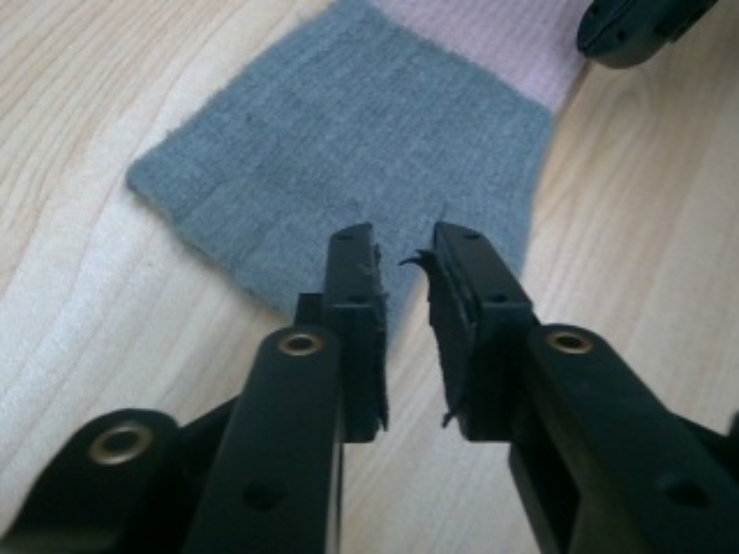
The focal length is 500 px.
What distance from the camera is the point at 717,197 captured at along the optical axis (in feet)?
0.607

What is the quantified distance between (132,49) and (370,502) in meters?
0.161

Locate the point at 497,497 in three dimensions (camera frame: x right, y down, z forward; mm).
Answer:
(36, 62, 141)

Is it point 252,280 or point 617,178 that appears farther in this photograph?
point 617,178

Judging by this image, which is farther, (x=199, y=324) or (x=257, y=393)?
(x=199, y=324)

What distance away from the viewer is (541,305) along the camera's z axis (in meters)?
0.161

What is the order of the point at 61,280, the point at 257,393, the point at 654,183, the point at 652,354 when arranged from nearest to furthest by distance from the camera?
the point at 257,393 < the point at 61,280 < the point at 652,354 < the point at 654,183

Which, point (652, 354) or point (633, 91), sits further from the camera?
point (633, 91)

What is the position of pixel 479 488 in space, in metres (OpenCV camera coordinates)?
(0.031, 0.060, 0.141)

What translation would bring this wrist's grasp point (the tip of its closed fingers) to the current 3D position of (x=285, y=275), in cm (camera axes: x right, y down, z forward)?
(-3.4, -0.2, 3.3)

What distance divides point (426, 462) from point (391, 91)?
123 mm

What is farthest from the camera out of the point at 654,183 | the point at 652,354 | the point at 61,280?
the point at 654,183

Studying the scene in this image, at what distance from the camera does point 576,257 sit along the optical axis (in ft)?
0.552

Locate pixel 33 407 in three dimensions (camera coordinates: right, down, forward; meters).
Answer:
(-0.088, 0.034, 0.130)

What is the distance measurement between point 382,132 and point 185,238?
2.86 inches

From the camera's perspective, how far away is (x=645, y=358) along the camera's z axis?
0.161 metres

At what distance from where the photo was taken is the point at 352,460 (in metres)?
0.138

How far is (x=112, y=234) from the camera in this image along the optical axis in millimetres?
147

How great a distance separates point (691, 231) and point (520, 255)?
69 millimetres

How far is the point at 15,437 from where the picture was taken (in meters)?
0.128

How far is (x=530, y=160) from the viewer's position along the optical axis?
0.175m

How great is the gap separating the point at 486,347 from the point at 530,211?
10.2 centimetres

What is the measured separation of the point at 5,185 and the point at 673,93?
0.237 metres

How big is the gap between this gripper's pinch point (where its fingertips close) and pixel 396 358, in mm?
43

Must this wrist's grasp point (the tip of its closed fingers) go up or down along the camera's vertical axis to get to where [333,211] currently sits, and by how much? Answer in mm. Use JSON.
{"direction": "up", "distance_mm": 23}

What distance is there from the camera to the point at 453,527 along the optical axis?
0.137 metres

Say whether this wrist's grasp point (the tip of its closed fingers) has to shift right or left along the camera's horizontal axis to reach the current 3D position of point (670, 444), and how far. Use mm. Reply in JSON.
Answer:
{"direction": "right", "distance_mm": 24}
